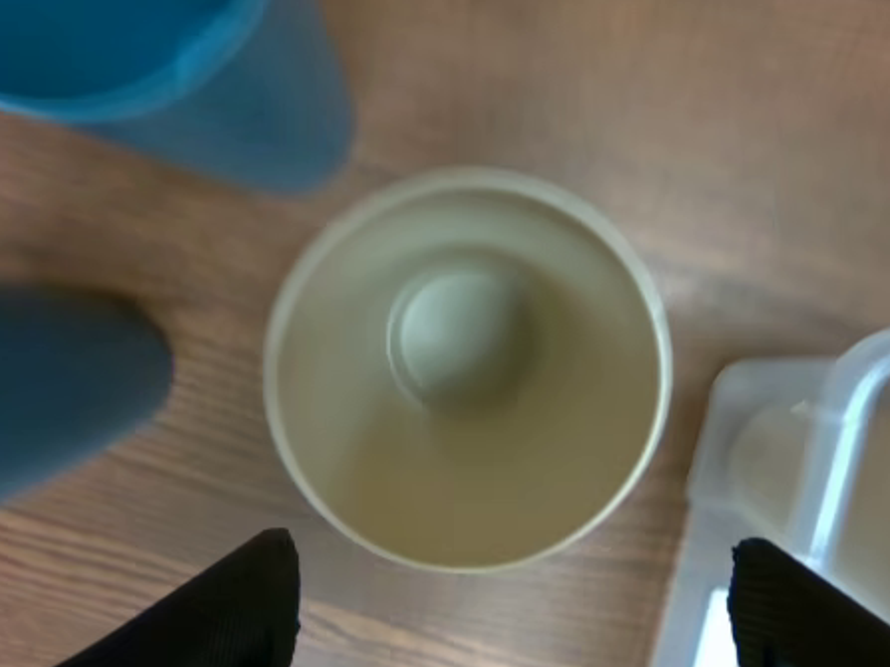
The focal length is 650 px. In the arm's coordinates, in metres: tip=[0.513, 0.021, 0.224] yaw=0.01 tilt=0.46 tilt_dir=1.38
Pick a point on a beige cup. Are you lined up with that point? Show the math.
Beige cup: at (470, 353)
Going straight down, the gripper lands at: (474, 405)
Gap right in the image ≈ -0.002 m
Gap up in the image ≈ 0.022 m
Image right, in the arm's axes = (cos(yaw), sin(yaw)) = (cos(0.01), sin(0.01)) = (1.000, 0.010)
Image up, in the arm's axes = (-sin(yaw), cos(yaw)) = (-0.010, 1.000)
Move = gap right * image right + gap up * image up = -0.002 * (1.000, 0.010) + 0.022 * (-0.010, 1.000) = (-0.002, 0.022) m
Goal = tip + move = (0.513, 0.021) + (-0.002, 0.022) = (0.511, 0.043) m
Distance to move = sqrt((-0.002)^2 + 0.022^2) = 0.022 m
Lined up (within 0.02 m)? 0.022 >= 0.02, so no
